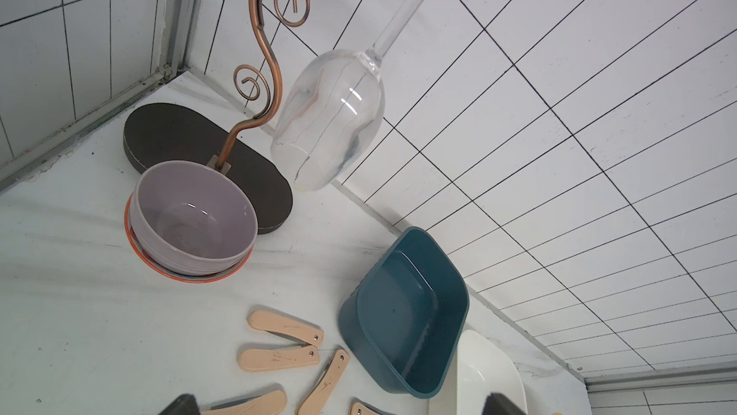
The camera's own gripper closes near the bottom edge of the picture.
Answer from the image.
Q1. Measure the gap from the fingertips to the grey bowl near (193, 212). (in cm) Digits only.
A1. 28

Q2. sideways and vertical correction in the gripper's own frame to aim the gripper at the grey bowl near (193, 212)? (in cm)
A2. left 15, down 3

